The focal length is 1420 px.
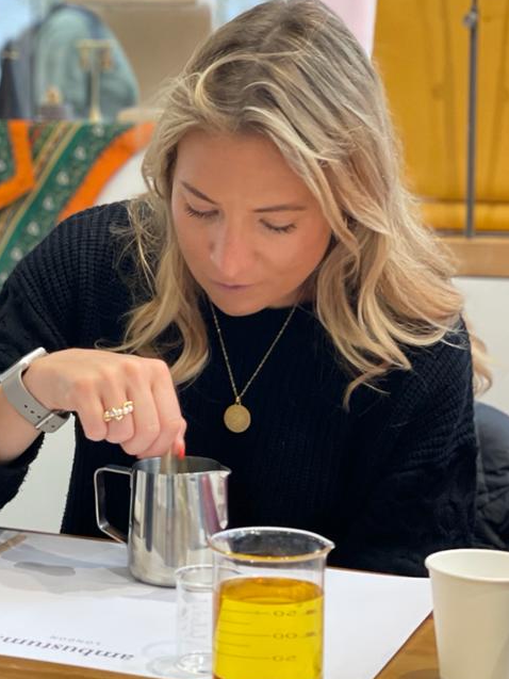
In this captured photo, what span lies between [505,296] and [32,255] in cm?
97

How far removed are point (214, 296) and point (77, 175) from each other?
4.78ft

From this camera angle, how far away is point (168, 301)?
1.57 meters

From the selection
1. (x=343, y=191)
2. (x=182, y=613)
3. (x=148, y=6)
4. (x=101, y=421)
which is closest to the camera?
(x=182, y=613)

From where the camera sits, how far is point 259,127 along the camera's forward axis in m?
1.39

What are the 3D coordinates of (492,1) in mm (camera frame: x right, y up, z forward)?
(403, 572, 2409)

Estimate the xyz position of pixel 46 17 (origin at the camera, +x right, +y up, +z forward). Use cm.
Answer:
(-51, 79, 345)

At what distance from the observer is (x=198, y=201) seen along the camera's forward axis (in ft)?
4.61

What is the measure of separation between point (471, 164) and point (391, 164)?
96cm

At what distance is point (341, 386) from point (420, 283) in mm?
145

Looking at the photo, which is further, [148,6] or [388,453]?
[148,6]

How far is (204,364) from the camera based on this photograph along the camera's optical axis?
157cm

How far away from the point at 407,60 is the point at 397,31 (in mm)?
53

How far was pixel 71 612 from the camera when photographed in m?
1.14

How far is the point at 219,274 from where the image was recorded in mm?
1401

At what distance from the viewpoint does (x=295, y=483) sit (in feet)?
5.05

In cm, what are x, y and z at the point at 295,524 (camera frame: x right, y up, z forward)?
(4, -20, 154)

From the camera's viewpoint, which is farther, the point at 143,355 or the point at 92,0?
the point at 92,0

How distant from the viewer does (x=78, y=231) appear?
5.50 feet

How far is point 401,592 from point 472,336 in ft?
1.69

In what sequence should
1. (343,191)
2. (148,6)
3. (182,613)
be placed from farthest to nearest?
(148,6)
(343,191)
(182,613)

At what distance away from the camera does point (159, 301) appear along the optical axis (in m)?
1.59

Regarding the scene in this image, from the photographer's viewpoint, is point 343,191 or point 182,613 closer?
point 182,613
